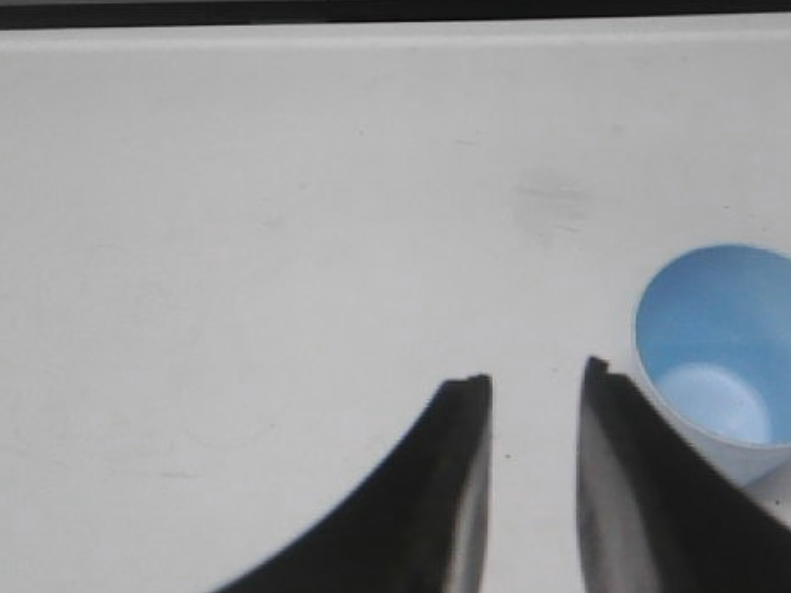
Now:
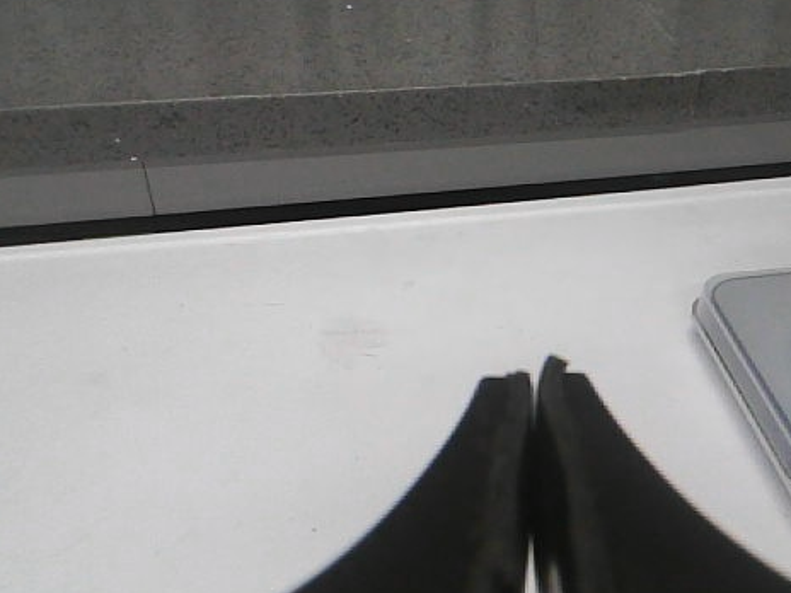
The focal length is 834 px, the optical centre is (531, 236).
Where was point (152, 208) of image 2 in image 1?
out of view
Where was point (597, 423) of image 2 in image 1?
on the gripper
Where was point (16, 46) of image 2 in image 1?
out of view
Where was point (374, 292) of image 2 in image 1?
[576, 138]
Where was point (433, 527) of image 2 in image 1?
on the gripper
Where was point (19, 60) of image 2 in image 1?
out of view
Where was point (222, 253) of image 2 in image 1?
[403, 61]
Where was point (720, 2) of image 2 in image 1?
out of view
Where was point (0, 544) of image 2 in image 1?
[190, 423]
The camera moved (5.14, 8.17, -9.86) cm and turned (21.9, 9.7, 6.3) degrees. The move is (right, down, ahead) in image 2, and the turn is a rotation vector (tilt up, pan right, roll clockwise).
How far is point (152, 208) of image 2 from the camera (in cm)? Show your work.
In image 1: out of view, so can't triangulate
Estimated depth: about 56.5 cm
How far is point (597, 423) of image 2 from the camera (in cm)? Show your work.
In image 1: it moves with the camera, so can't triangulate
Estimated depth: about 10.1 cm
